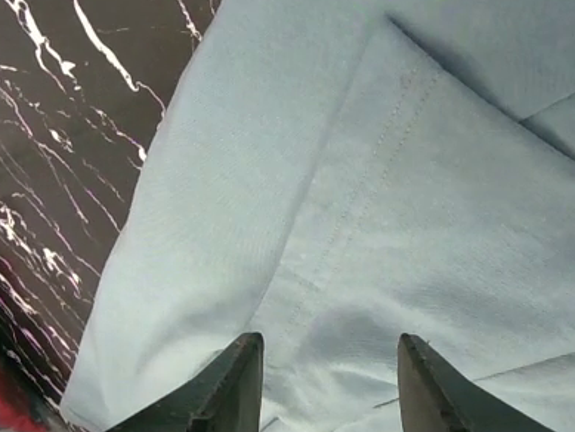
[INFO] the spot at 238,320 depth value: 308 mm.
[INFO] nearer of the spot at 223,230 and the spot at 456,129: The spot at 456,129.
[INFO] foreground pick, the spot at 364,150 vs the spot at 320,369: The spot at 364,150.
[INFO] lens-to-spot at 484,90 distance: 165 mm.
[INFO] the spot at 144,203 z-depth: 305 mm.
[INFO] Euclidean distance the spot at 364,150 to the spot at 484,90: 47 mm.
